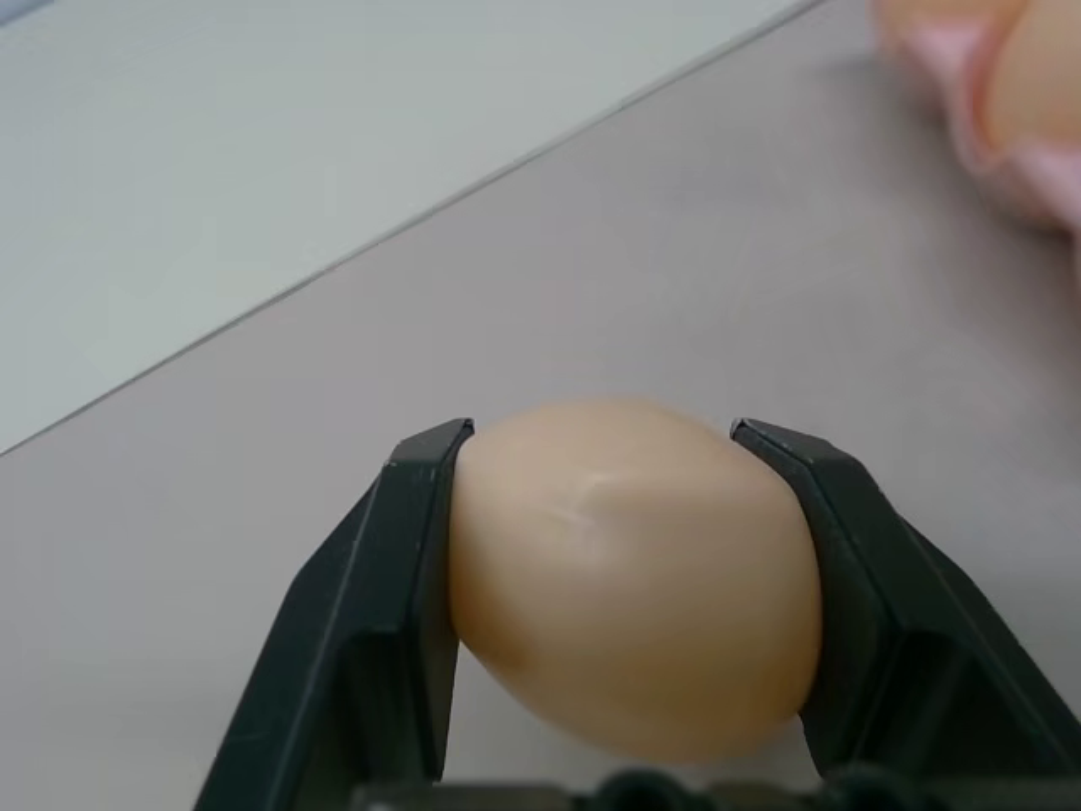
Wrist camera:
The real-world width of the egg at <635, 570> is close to 39 millimetres.
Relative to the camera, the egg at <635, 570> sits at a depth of 67 millimetres.
